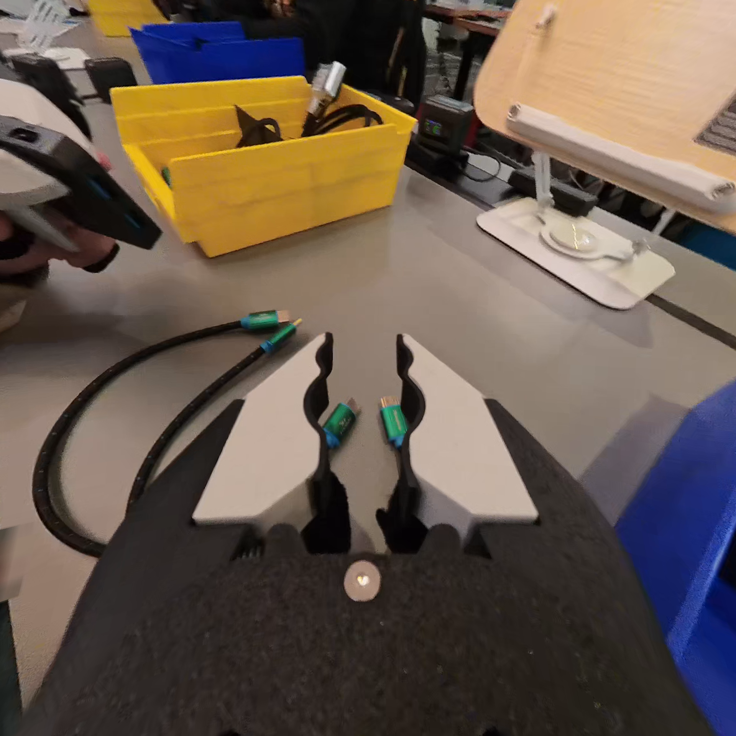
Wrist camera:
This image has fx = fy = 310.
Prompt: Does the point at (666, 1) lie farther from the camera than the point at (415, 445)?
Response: yep

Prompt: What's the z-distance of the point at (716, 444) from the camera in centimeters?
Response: Depth: 17.3 centimeters.

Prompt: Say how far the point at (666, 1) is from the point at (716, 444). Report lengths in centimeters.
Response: Roughly 35.3 centimeters.

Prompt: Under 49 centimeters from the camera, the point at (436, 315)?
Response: yep

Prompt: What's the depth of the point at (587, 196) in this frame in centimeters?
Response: Its depth is about 46.1 centimeters.

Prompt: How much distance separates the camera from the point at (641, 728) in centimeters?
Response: Roughly 3.6 centimeters.

